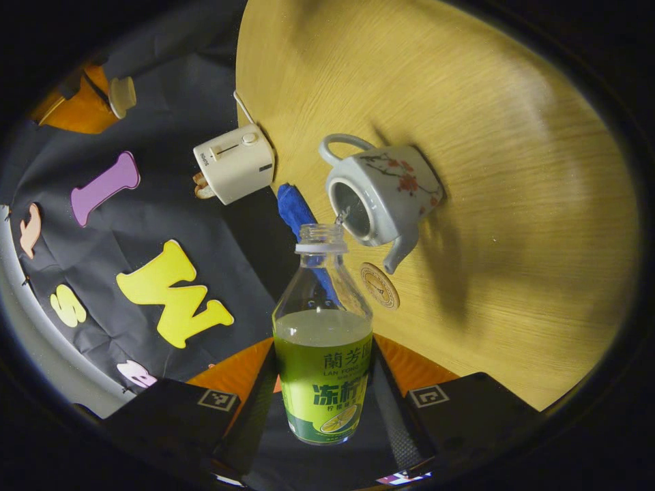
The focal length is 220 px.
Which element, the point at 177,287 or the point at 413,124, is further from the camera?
the point at 177,287

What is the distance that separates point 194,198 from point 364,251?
51.5cm

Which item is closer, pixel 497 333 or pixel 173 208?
pixel 497 333

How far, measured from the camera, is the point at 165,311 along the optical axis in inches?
20.06

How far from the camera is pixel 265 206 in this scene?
60.0 centimetres

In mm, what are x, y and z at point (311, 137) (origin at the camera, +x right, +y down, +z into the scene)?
(-19, -154, 242)

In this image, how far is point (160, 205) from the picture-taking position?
48.9 centimetres

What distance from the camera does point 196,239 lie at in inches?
21.10

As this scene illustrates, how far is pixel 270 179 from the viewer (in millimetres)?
485

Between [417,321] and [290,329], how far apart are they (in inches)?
8.50

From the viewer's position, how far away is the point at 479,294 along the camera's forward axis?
0.452ft

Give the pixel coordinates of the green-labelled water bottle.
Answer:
(320,292)

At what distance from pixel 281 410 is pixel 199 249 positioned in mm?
848

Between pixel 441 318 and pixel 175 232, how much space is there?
652mm

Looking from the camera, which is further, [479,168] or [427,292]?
[427,292]

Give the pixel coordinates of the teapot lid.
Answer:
(122, 97)

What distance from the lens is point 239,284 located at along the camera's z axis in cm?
58.1

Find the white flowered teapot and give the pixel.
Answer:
[394,191]

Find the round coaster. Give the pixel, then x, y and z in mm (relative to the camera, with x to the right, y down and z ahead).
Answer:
(379,285), at (74, 64, 299)

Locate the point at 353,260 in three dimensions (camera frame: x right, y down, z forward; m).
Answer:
(0.041, 0.028, 0.348)

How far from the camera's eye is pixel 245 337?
0.591m
